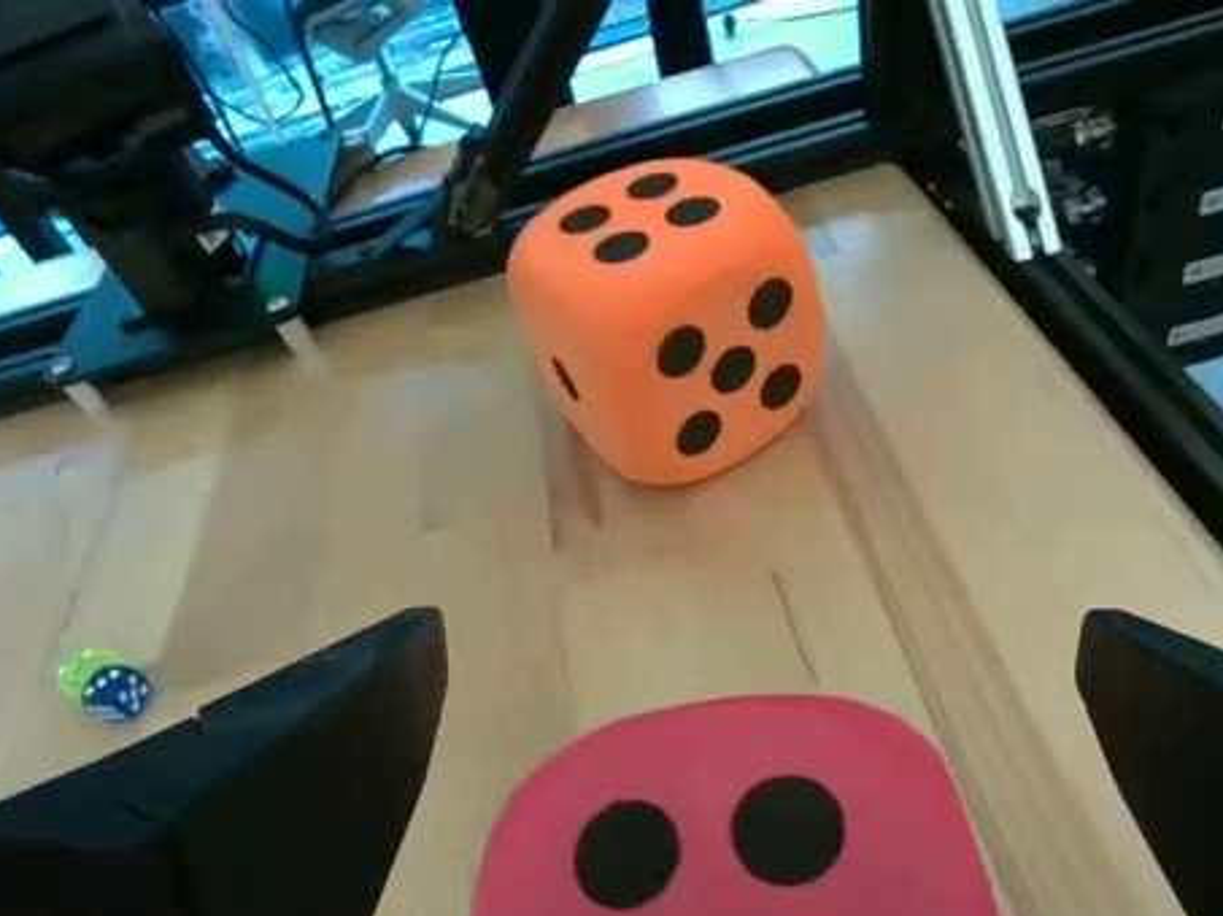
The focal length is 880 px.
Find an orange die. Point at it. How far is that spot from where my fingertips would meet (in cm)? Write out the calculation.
Where the fingertips would meet: at (752, 648), depth ≈ 11.0 cm
Orange die: at (660, 268), depth ≈ 25.3 cm
Forward = object depth - fingertip depth = 25.3 - 11.0 = 14.3 cm
Right of the fingertips ≈ -1.4 cm
Down from the fingertips ≈ -8.4 cm
Straight-line distance = √(forward² + right² + down²) = √(14.3² + (-1.4)² + (-8.4)²) = 16.6 cm
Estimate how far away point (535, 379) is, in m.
0.359
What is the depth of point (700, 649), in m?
0.253
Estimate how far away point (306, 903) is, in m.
0.077
